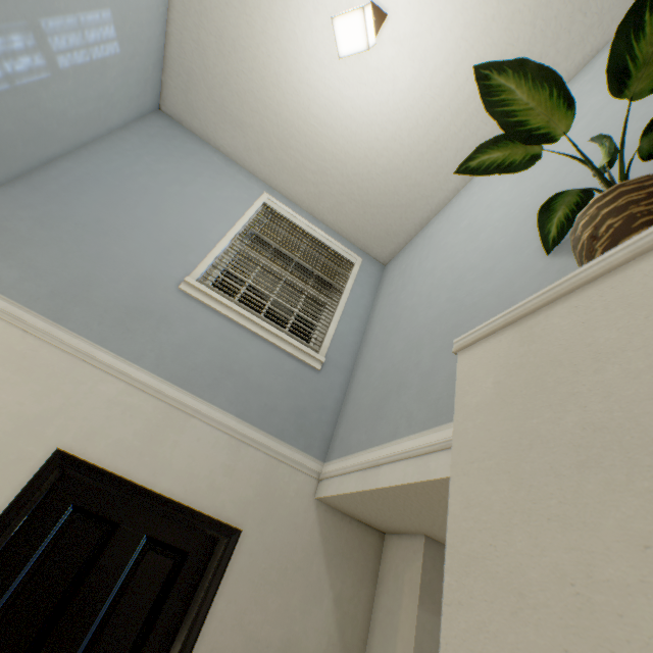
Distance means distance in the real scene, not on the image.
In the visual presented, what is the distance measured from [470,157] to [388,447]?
4.92 feet

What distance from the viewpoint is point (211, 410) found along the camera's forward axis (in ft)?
7.31

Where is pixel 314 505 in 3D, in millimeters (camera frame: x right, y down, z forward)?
(-81, 1235, 2252)

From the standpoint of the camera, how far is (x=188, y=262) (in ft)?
8.81

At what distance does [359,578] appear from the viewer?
2.17 meters

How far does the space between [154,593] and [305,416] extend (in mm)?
1320

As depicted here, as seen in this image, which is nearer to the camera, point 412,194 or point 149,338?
point 149,338

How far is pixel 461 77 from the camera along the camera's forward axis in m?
2.47

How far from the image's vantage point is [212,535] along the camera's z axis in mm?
2029

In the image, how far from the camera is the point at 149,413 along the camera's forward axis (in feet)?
6.70

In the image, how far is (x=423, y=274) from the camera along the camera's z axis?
2.73 m

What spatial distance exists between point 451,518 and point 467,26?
3.04m

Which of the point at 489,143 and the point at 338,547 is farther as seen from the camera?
the point at 338,547

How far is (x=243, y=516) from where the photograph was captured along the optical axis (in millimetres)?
2020

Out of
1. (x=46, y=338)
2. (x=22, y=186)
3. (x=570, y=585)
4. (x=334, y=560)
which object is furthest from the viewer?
(x=22, y=186)

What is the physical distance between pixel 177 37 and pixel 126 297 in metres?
2.38

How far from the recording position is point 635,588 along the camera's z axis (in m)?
0.40

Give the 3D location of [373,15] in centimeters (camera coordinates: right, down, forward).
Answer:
(34, -225, 236)

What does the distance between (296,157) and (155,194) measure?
139cm

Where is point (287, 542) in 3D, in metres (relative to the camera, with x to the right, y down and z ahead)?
(-0.25, 1.37, 2.07)

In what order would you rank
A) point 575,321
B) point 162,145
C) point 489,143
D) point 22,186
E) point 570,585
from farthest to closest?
point 162,145, point 22,186, point 489,143, point 575,321, point 570,585

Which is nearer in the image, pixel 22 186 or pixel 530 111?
pixel 530 111

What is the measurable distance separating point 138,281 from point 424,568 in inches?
107
